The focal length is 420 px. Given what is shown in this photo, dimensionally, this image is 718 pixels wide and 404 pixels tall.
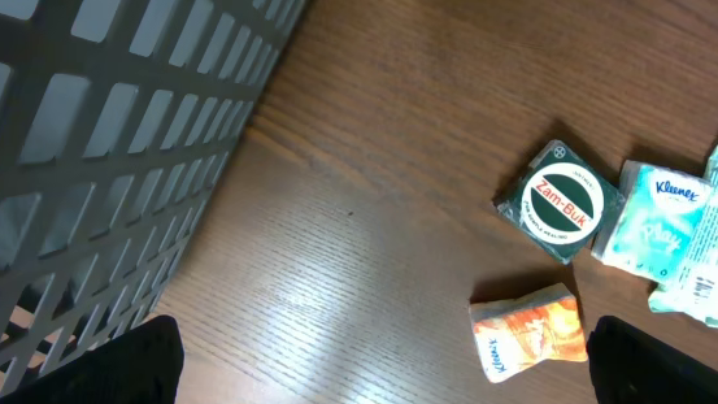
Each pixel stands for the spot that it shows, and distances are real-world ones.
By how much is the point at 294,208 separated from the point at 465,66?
0.545 ft

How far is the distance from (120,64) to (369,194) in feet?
0.679

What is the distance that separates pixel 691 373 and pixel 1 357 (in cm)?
20.2

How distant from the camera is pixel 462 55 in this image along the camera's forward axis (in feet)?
0.983

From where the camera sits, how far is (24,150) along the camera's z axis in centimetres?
11.5

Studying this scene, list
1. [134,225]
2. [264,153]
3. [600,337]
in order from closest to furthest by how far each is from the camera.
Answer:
[600,337] → [134,225] → [264,153]

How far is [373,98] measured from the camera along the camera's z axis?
1.021 ft

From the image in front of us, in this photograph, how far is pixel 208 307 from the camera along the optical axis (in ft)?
1.142

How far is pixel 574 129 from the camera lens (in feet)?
0.973

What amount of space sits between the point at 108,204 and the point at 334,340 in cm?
21.5

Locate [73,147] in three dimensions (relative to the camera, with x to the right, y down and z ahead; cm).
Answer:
(-8.8, -1.7, 13.4)

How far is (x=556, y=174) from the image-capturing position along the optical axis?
0.277 m

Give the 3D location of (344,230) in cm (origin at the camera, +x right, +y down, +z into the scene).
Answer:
(-1.1, 2.2, 32.6)

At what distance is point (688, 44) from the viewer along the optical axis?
280 millimetres

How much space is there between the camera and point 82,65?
11.9 centimetres

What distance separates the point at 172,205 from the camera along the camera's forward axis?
0.247 meters

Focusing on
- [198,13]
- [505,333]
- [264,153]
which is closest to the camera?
[198,13]

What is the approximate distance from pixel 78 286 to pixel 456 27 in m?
0.273

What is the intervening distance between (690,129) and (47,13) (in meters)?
0.362

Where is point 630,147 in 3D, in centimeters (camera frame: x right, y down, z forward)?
(19.7, -4.0, 29.3)

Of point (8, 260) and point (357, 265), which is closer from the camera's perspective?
point (8, 260)

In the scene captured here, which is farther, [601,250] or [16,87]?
[601,250]

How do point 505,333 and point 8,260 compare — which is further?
point 505,333
